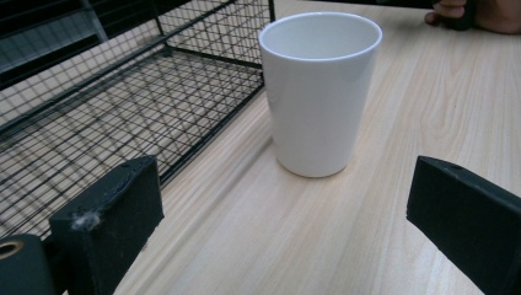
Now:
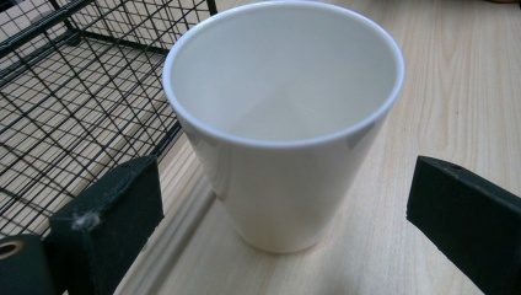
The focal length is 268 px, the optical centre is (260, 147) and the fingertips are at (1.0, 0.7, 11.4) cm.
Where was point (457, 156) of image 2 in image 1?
[451, 133]
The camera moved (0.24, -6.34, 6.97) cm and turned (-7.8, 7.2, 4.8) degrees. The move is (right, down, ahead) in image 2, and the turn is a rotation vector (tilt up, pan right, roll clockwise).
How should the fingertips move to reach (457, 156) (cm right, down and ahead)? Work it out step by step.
Same point in image 1: (451, 133)
Lens distortion: small
Corrected for the turn = (451, 133) rotated by (7.8, -7.2, -4.8) degrees = (404, 85)
Disparity in y = 85 − 156 = -71 px
Pixels from centre = 85 − 147 = -62 px
Depth = (focal length × move down − pixels from centre × move ahead) ÷ disparity = (268 × (-6.34) − (-62) × 6.97) ÷ (-71) = (-1699.12 − (-432.14)) ÷ (-71) = -1266.98 ÷ (-71) = 17.8 cm
Right of the camera = (x − centre x) × depth ÷ focal length = (457 − 260) × 17.8 ÷ 268 = 13.1 cm
Down from the camera = (y − centre y) × depth ÷ focal length = (156 − 147) × 17.8 ÷ 268 = 0.6 cm
Offset = (right, down, depth) − fingertips = (13.1, 0.6, 17.8) − (1.0, 0.7, 11.4) = (12.1, -0.1, 6.4) cm
Between the fingers? no
